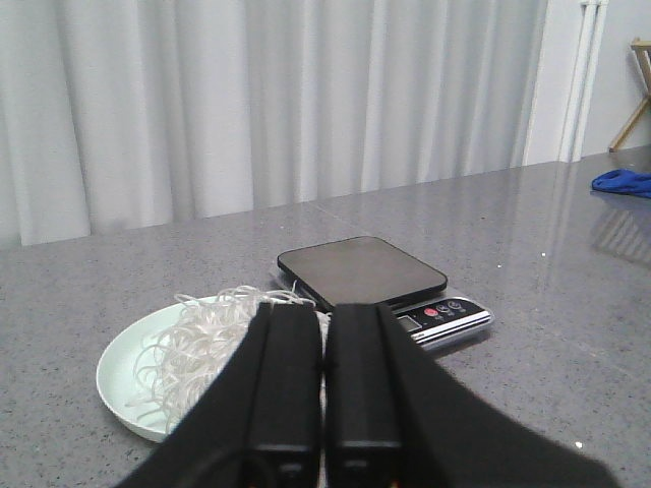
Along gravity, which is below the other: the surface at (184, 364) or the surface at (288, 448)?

surface at (184, 364)

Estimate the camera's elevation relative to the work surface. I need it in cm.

25.1

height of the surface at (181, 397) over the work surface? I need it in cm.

2.8

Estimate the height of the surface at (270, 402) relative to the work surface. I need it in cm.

19.7

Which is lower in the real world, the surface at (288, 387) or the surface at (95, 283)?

surface at (95, 283)

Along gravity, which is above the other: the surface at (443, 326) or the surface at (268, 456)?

surface at (268, 456)

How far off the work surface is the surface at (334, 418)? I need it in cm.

19.4

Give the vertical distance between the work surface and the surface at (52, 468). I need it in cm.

0.0

